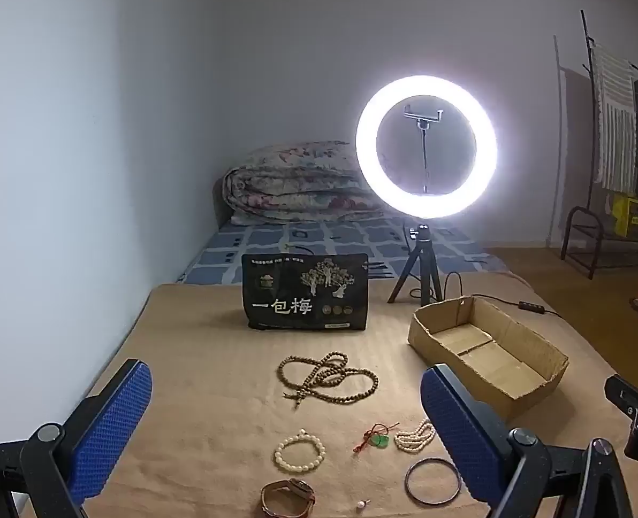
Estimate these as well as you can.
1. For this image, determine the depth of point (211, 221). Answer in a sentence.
Point (211, 221) has a depth from the camera of 1.28m.
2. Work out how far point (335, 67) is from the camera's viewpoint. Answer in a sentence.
The estimated depth of point (335, 67) from the camera is 1.54m.
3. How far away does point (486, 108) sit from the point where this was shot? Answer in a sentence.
Relative to the camera, point (486, 108) sits at a depth of 1.69m.
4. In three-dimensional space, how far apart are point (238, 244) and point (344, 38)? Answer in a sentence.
Measured point to point, point (238, 244) and point (344, 38) are 1.26m apart.
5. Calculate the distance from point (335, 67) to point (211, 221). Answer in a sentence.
Point (335, 67) and point (211, 221) are 1.05m apart.
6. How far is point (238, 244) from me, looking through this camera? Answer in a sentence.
The z-distance from the camera to point (238, 244) is 1.17m.
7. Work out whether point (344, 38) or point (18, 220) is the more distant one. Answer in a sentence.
Seen from the camera, of point (344, 38) and point (18, 220) the further one is point (344, 38).
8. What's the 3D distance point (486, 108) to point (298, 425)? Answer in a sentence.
A straight line from point (486, 108) to point (298, 425) would be 2.03m long.
